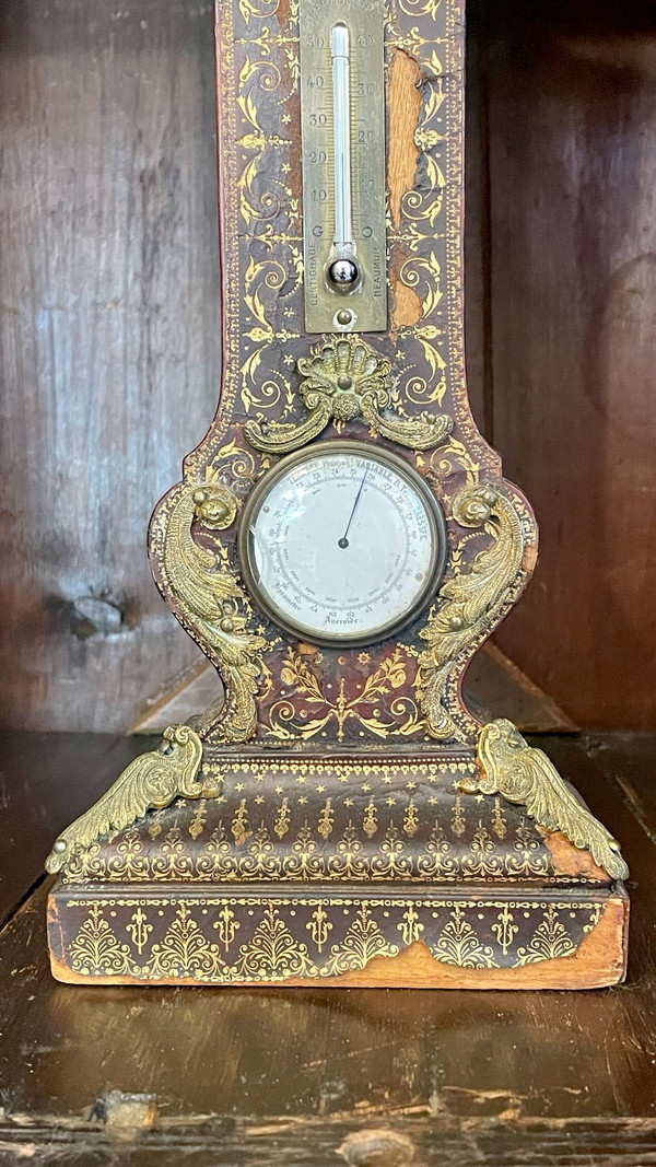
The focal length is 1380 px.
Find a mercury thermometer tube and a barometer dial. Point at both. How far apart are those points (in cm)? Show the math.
Mercury thermometer tube: pixel (342, 160), depth: about 41.5 cm
Barometer dial: pixel (342, 544), depth: about 42.0 cm
Difference in the image plane: about 11.5 cm
Depth difference = 42.0 - 41.5 = 0.5 cm
Straight-line distance = sqrt(difference in the image plane^2 + depth difference^2) = sqrt(11.5^2 + 0.5^2) = 11.5 cm
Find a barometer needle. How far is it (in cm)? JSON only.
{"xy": [344, 538], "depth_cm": 42.0}
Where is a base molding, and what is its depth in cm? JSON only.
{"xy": [342, 934], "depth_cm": 39.7}
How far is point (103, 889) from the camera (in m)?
0.401
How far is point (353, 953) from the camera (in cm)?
39.7
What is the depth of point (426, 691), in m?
0.427
